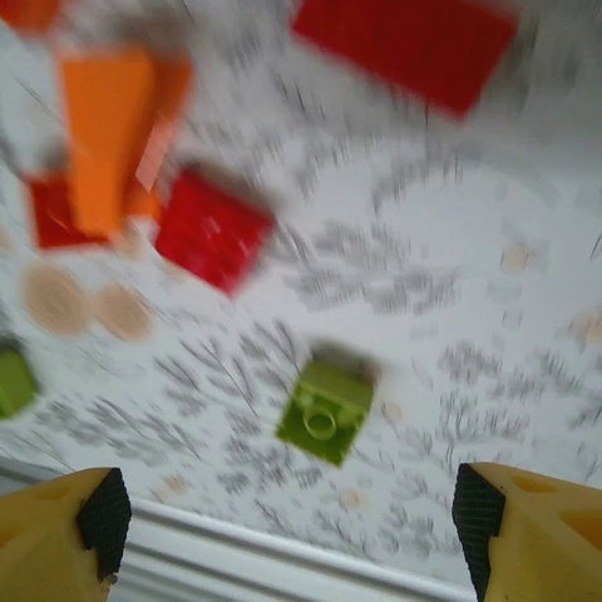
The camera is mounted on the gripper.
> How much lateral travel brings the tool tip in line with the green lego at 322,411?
Right by 1.5 cm
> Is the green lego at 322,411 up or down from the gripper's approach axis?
Down
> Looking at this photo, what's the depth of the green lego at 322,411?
About 20.0 cm
